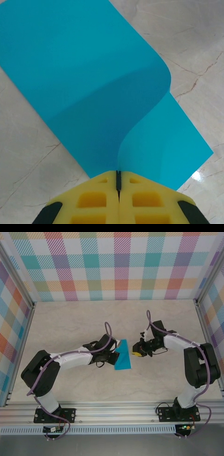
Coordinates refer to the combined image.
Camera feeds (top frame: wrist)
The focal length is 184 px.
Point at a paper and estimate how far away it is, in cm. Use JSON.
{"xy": [87, 79], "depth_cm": 14.2}
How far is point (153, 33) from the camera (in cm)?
15.8
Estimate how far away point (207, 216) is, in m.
0.154
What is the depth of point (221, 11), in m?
0.177
